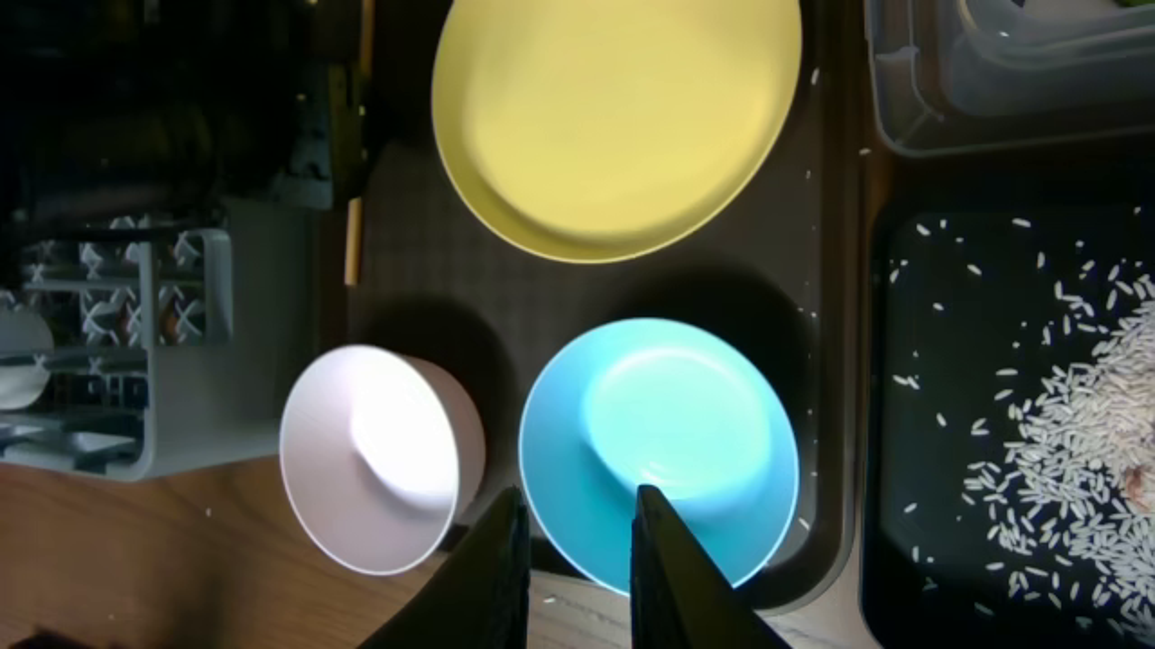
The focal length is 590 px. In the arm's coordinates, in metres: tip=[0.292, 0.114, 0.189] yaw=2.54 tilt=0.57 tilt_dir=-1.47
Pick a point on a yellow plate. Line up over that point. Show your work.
Yellow plate: pixel (610, 100)
Spot straight below the gripper: (733, 398)
Error right in the picture ≈ -0.060 m
Error up in the picture ≈ 0.148 m
Picture right, in the arm's axes = (cos(yaw), sin(yaw)) = (cos(2.54), sin(2.54)) = (-0.824, 0.566)
Picture up, in the arm's axes = (-sin(yaw), cos(yaw)) = (-0.566, -0.824)
Move = error right × picture right + error up × picture up = -0.060 × (-0.824, 0.566) + 0.148 × (-0.566, -0.824) = (-0.034, -0.156) m
New position = tip + move = (0.292, 0.114) + (-0.034, -0.156) = (0.258, -0.042) m
Length of the move = √((-0.034)² + (-0.156)²) = 0.160 m
Lined up already (within 0.02 m)? 0.160 ≥ 0.02, so no
